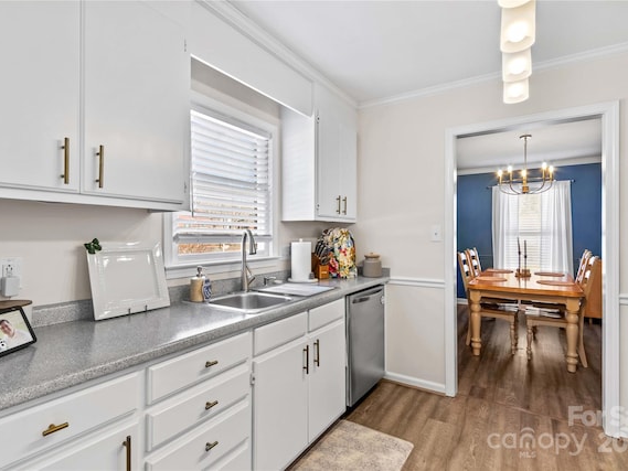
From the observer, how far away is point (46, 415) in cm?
95

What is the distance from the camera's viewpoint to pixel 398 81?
8.85 ft

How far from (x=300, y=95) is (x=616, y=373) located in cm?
270

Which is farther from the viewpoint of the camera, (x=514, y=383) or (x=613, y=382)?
(x=514, y=383)

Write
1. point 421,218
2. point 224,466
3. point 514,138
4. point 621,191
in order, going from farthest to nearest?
1. point 514,138
2. point 421,218
3. point 621,191
4. point 224,466

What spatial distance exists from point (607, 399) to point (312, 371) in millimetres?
1893

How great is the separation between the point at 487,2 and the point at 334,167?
1.39 meters

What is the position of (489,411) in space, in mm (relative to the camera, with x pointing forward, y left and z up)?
(2441, -1236, -1242)

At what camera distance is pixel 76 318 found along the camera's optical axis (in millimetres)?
1519

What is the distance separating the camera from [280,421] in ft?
5.77

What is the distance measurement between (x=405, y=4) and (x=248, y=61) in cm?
89

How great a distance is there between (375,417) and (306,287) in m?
1.01

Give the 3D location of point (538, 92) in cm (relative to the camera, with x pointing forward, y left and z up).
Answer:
(243, -158, 101)

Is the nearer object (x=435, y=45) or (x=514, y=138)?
(x=435, y=45)

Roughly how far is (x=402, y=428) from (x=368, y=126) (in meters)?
2.38

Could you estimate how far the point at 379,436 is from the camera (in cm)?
217

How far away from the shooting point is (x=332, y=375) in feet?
7.26

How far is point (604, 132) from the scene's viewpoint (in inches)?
87.1

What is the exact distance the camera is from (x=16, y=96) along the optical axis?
1.13 meters

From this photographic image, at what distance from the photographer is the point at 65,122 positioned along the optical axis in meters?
1.25

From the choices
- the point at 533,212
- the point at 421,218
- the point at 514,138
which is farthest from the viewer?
the point at 533,212

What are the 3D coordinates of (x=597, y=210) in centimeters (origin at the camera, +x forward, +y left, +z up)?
(520, -431, 38)
